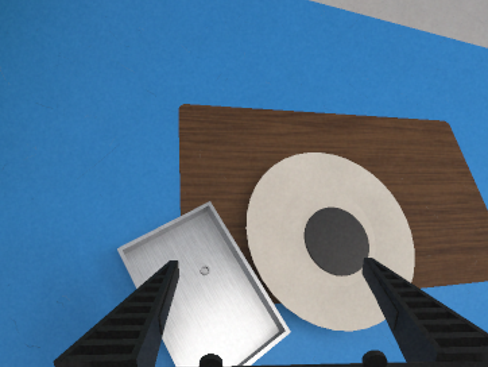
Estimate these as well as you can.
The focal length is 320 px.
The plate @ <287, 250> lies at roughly thirty-eight centimetres from the camera.
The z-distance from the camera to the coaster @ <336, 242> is forty centimetres.
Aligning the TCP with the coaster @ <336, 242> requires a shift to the right.
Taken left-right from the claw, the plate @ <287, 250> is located four centimetres right.
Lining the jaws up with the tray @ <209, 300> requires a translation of five centimetres left and seventeen centimetres down.
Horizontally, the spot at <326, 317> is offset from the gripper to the right.
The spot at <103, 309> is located twenty-seven centimetres from the end effector's fingertips.
